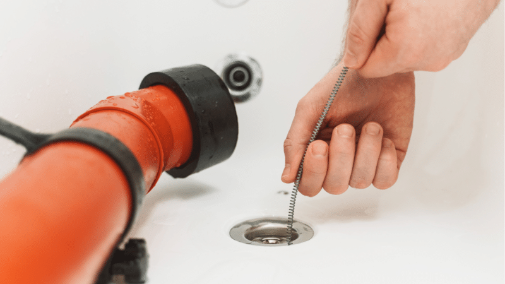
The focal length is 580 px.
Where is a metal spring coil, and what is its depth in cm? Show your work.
Position in the image: (311, 141)
Edges: (286, 239), (344, 66)
Size in the image = √((344 - 286)² + (239 - 66)²) = 182 px
True size ≈ 14.1 cm
Depth = focal length · true size / size in the image = 580 · 14.1 / 182 = 44.9 cm
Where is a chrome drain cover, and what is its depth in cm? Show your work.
Position in the image: (270, 231)
Edges: (230, 231), (313, 232)
Size in the image = √((313 - 230)² + (232 - 231)²) = 83 px
True size ≈ 6.6 cm
Depth = focal length · true size / size in the image = 580 · 6.6 / 83 = 46.1 cm
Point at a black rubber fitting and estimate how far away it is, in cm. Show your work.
Position in the image: (201, 115)
Edges: (186, 67), (218, 163)
Size in the image = √((218 - 186)² + (163 - 67)²) = 101 px
True size ≈ 8.1 cm
Depth = focal length · true size / size in the image = 580 · 8.1 / 101 = 46.5 cm
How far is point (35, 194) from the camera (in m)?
0.279
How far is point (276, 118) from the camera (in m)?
0.615
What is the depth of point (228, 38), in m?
0.612
